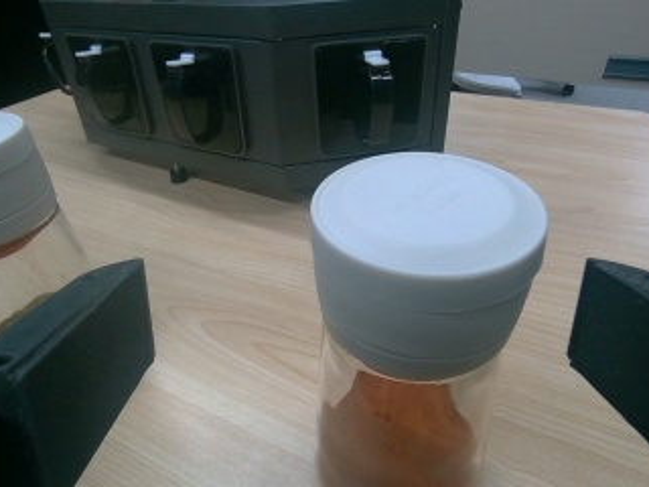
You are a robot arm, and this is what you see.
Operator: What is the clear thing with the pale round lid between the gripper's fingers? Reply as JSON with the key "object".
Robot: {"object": "jar"}
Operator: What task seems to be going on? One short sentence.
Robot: The gripper seems to be about to grasp a lidded jar.
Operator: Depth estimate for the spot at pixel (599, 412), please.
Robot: ~221 mm
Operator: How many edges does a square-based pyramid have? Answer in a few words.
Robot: It has eight edges.
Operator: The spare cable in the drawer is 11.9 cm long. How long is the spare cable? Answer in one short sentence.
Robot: The spare cable is 11.9 cm long.
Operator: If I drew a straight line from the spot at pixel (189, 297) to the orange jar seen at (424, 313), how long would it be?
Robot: ~234 mm
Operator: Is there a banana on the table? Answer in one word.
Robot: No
